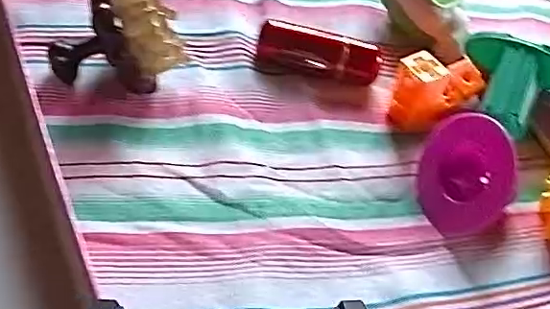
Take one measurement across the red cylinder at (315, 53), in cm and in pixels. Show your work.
Real size ≈ 7.1 cm
Edge pixels: (256, 44), (381, 64)
Apparent size = √((381 − 256)² + (64 − 44)²) = 127 px
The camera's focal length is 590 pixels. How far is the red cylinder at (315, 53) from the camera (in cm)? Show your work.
Distance from the camera = focal length × real size / apparent size = 590 × 7.1 / 127 = 33.0 cm
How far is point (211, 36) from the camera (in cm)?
34.3
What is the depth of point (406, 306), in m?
0.24
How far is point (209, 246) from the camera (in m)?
0.24
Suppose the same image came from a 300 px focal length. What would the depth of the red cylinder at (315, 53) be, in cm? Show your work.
Distance from the camera = focal length × real size / apparent size = 300 × 7.1 / 127 = 16.8 cm
